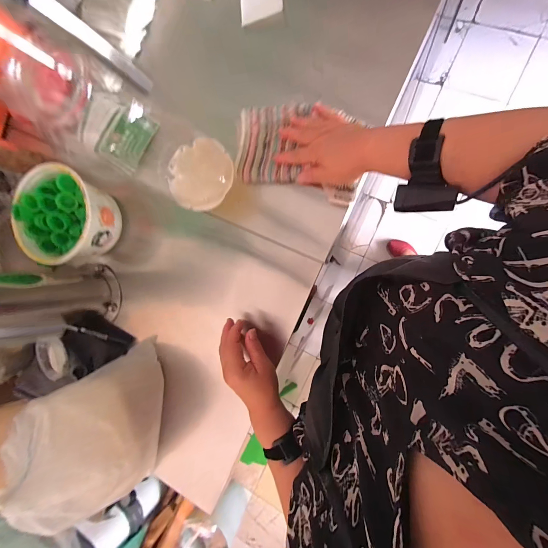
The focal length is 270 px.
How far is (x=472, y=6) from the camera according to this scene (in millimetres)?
1403

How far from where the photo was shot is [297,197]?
0.83m

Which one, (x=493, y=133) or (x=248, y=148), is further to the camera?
(x=248, y=148)

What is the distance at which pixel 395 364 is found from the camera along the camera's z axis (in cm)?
21.7

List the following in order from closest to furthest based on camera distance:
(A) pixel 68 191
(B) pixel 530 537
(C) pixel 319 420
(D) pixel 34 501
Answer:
1. (B) pixel 530 537
2. (C) pixel 319 420
3. (D) pixel 34 501
4. (A) pixel 68 191

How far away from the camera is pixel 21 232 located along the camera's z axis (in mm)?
525

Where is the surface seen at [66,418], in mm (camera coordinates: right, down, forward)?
(-311, 219, 417)

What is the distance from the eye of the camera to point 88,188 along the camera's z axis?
0.48 meters

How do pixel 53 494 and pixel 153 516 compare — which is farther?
pixel 153 516

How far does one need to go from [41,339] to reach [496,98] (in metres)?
2.05

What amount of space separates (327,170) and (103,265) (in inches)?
19.47

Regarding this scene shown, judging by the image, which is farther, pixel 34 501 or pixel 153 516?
pixel 153 516

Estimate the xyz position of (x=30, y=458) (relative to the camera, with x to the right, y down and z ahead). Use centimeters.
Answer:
(-36.3, 27.8, 41.6)

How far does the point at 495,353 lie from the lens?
5.72 inches

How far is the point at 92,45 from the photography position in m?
0.12

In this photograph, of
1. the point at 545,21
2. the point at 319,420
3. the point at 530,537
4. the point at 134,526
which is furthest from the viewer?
the point at 545,21

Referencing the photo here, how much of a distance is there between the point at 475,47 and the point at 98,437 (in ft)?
7.16

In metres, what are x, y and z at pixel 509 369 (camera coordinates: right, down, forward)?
(0.127, 0.051, 0.135)

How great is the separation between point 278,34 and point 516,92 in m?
1.26

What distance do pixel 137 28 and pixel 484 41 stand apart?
1766 mm

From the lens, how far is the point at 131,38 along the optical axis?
0.54 meters

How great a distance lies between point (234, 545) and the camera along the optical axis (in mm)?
1559

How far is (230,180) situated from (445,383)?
0.39 meters
